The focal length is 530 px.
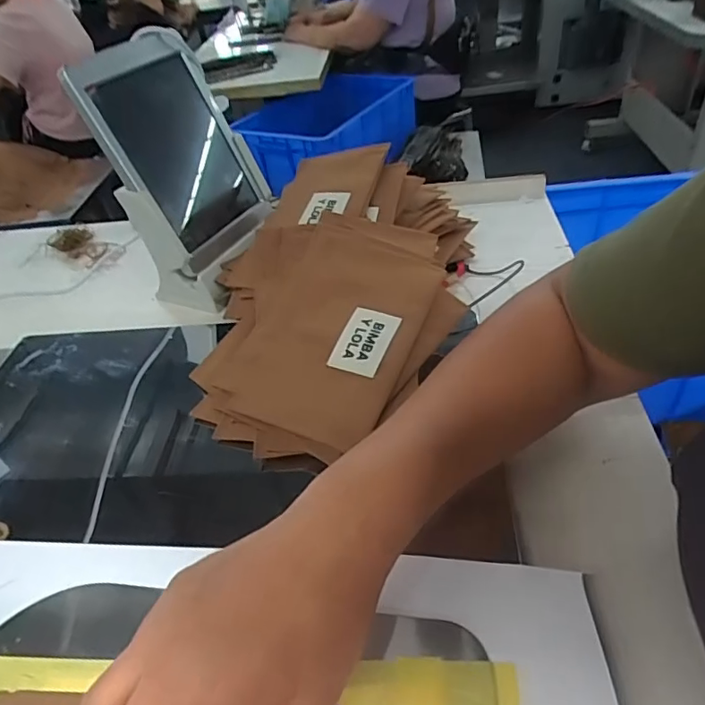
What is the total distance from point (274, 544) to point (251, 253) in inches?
13.37

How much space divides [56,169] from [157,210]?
171.2 cm

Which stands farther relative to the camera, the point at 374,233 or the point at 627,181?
the point at 627,181

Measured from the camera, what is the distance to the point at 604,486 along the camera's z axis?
35.8 cm

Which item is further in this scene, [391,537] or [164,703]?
[391,537]

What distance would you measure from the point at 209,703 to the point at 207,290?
1.390ft

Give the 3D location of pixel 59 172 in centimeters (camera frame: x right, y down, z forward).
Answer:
(-104.4, -64.2, 190.6)

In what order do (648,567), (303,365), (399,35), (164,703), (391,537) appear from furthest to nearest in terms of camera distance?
(399,35) > (303,365) > (648,567) > (391,537) > (164,703)

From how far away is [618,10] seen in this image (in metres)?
2.258

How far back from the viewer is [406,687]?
0.270m

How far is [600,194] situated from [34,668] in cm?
81.4

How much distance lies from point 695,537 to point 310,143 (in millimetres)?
1357

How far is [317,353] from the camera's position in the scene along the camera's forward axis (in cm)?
42.4

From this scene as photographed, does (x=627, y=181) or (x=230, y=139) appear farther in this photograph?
(x=627, y=181)

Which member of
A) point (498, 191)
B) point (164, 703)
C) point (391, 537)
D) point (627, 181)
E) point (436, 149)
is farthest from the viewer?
point (436, 149)

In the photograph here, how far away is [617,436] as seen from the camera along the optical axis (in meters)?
0.387

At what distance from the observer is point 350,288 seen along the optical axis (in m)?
0.445

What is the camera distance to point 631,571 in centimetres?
31.4

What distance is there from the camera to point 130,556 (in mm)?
347

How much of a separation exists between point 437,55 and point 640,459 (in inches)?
72.05

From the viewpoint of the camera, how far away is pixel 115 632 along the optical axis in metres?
0.313

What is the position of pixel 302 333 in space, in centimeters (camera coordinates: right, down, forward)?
(-4.1, -1.6, 43.7)

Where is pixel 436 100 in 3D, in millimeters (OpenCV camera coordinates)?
(305, -918, 1950)
